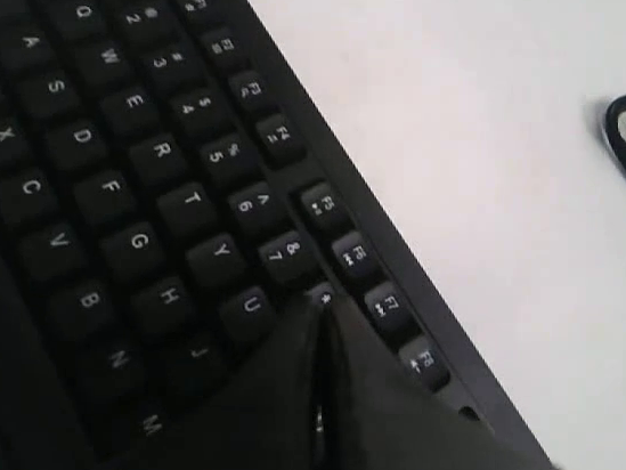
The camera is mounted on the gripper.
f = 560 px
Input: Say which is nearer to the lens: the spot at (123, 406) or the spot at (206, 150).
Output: The spot at (123, 406).
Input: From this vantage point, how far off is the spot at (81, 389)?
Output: 0.148 m.
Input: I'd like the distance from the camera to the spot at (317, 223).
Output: 0.176 m.
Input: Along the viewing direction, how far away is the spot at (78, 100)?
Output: 0.171 m.
